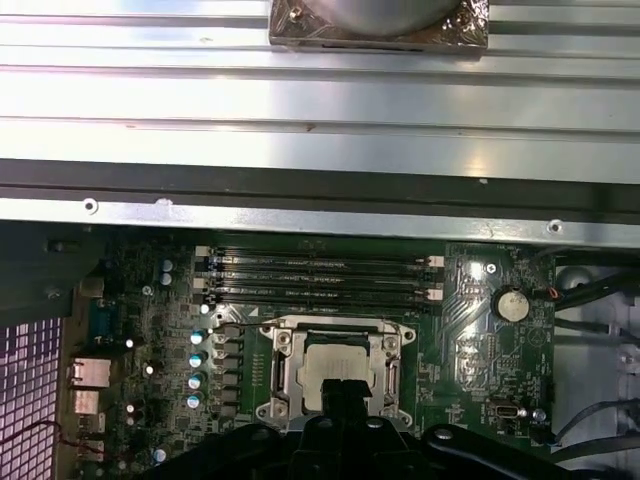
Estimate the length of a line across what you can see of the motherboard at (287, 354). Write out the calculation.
Actual size ~ 30.7 cm
Edges: (78, 354), (552, 354)
Apparent size = 552 - 78 = 474 px
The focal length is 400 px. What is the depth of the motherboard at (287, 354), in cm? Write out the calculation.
Depth = focal length * actual size / apparent size = 400 * 30.7 / 474 = 25.9 cm
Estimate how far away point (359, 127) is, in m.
0.30
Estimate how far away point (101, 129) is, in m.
0.30
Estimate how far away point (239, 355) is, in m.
0.27
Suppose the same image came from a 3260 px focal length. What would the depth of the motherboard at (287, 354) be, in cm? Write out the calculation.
Depth = focal length * actual size / apparent size = 3260 * 30.7 / 474 = 211.1 cm
